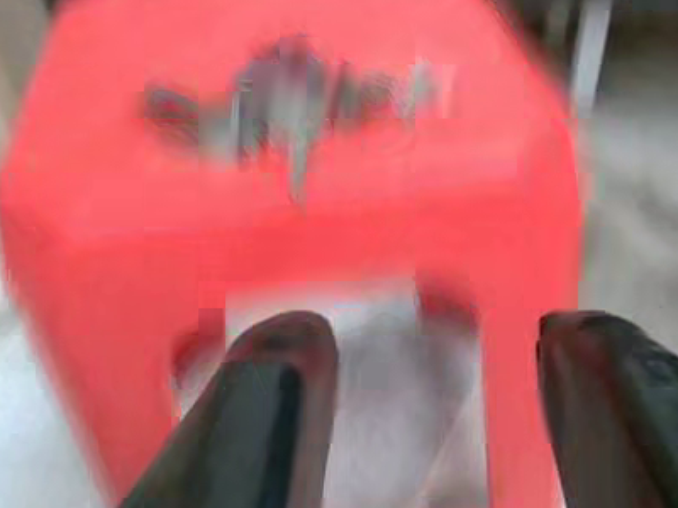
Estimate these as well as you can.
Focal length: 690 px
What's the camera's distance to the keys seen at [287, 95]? approximately 12 in
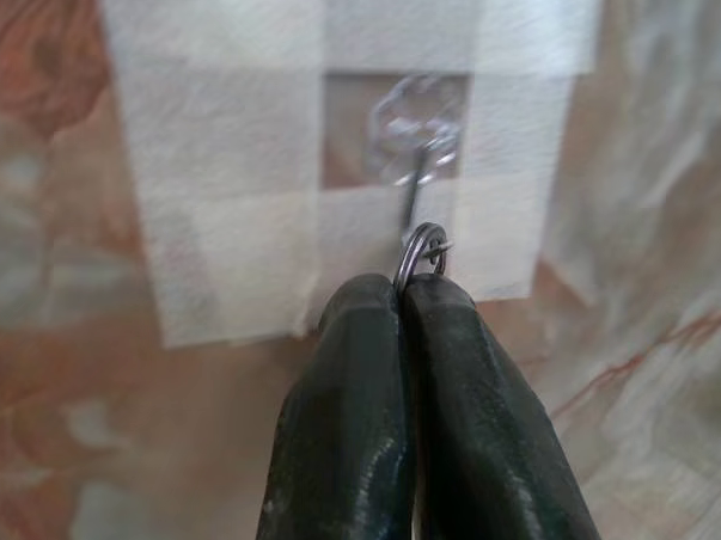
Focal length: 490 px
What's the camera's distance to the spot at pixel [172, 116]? approximately 3 in
